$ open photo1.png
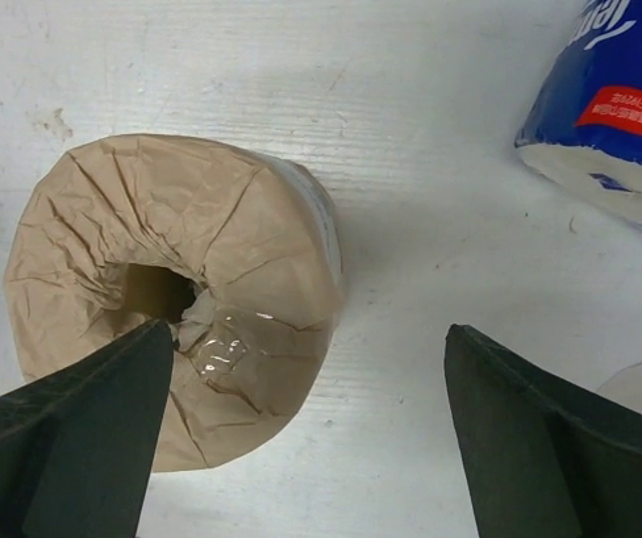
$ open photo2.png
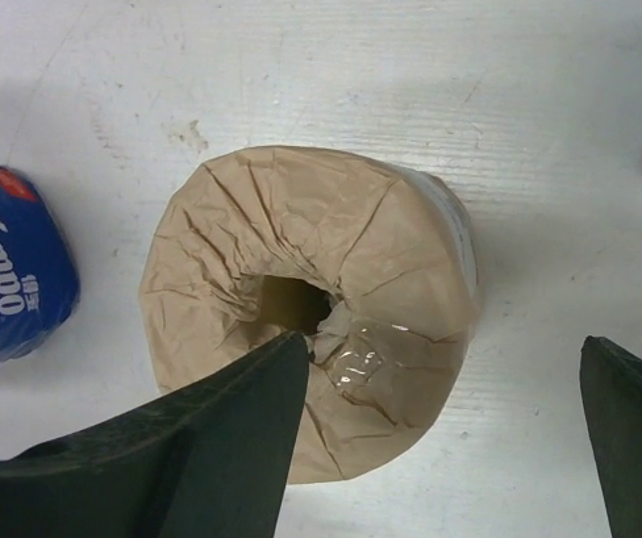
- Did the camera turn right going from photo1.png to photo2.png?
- No.
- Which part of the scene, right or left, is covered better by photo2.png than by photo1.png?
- Left.
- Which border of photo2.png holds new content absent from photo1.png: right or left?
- Left.
